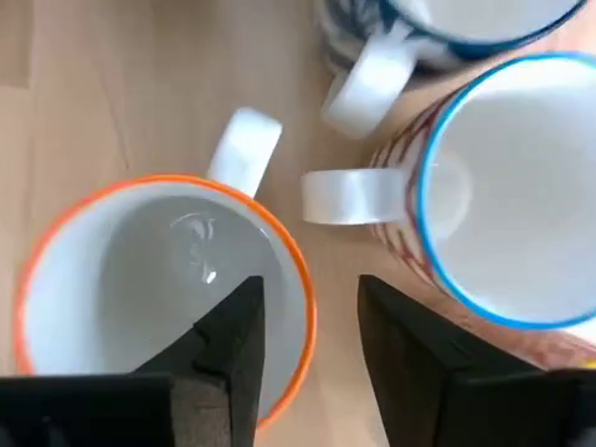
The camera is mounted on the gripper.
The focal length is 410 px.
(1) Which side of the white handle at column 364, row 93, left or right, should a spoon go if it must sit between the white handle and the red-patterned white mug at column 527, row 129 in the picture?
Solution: right
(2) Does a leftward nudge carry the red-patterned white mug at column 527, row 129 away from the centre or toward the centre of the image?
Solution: toward the centre
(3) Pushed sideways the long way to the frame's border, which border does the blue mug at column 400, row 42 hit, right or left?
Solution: left
